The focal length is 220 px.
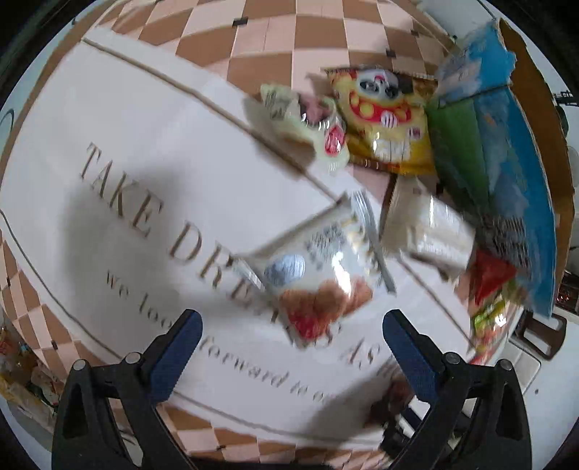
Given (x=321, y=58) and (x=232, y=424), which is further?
(x=232, y=424)

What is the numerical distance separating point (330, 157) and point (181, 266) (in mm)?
127

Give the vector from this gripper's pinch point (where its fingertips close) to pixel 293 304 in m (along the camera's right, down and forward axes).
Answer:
(0.000, 0.009, 0.032)

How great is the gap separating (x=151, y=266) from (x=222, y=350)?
0.09 metres

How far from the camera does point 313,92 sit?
14.4 cm

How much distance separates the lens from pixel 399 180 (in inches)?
6.73

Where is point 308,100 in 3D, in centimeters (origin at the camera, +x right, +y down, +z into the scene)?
(1.0, -10.0, 12.9)

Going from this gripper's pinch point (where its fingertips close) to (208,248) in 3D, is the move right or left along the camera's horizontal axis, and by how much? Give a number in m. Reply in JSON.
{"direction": "left", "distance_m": 0.059}

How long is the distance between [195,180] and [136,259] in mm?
73

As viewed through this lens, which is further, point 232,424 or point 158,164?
point 232,424

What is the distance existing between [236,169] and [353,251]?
0.10 metres

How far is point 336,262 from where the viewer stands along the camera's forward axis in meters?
0.16

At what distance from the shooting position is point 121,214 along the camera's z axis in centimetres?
12.6

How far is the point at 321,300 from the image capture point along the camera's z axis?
16.5 centimetres

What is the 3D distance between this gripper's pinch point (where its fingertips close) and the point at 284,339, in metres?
0.06

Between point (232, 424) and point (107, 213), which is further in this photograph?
point (232, 424)

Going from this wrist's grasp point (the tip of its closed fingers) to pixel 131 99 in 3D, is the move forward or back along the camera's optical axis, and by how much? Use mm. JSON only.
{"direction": "back", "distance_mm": 26}

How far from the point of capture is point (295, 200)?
0.511ft

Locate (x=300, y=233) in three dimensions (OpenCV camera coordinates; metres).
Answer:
(0.005, -0.009, 0.157)

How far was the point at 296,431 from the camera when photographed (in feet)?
0.70

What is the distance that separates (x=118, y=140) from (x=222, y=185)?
0.303ft

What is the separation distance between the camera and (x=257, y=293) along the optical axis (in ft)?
0.54

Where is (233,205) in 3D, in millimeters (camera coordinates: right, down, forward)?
(-41, -28, 146)

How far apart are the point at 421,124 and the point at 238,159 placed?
14.9cm

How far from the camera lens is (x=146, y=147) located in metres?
0.12
